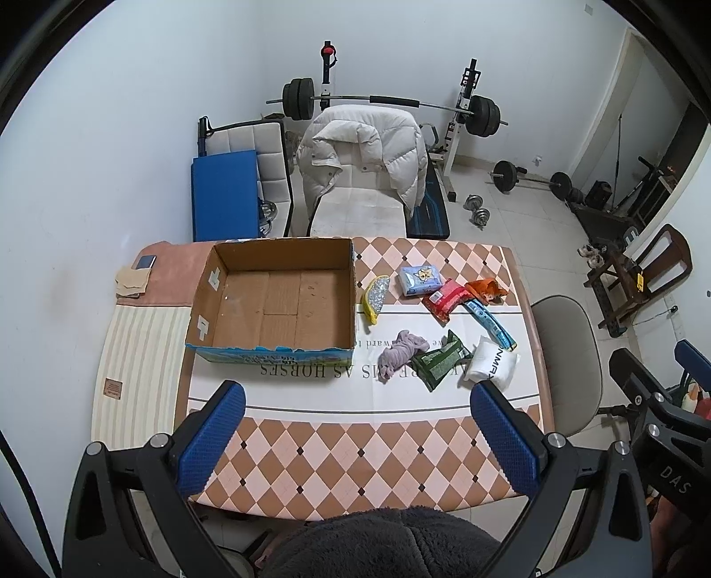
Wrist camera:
From this vantage point, how far off is the barbell rack @ (387, 100)? Answer in mm.
1456 mm.
nearer the camera? the white bag @ (491, 365) or the red packet @ (447, 298)
The white bag.
How much distance lies between the red packet @ (447, 298) and the barbell rack @ (387, 100), point to point? Answer in mm.
1579 mm.
Check which of the orange packet @ (487, 289) and the green pouch @ (440, 360) is farther from the camera.
The orange packet.
If you measured straight from the phone @ (145, 262) to the checkered table @ (356, 445) with a ruler, what would you get? Answer in mm.
799 mm.
I need to know which is nearer the camera, the checkered table @ (356, 445) or the spot at pixel (347, 275).
The checkered table @ (356, 445).
How far off is the light blue tissue pack @ (420, 278) from whoever took this picture? Answer in mm.
640 mm.
